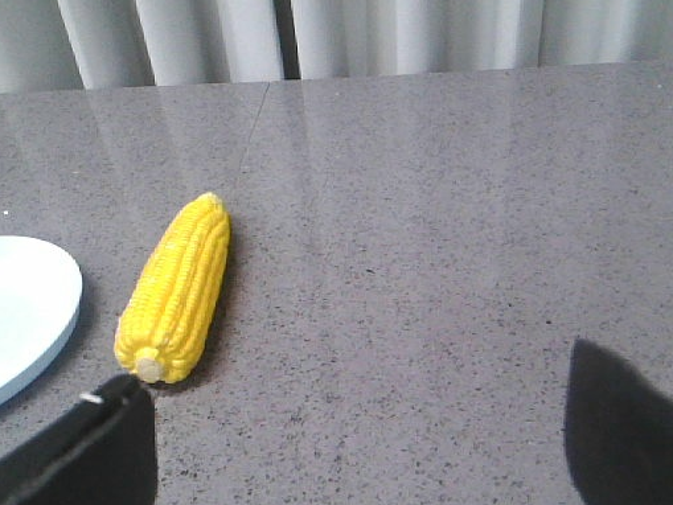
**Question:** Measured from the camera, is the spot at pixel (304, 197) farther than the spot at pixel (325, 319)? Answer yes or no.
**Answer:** yes

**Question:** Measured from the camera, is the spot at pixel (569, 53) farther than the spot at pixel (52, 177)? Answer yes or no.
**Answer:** yes

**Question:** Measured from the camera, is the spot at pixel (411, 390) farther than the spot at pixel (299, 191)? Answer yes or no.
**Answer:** no

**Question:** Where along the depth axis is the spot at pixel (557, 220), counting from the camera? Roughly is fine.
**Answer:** 50 cm

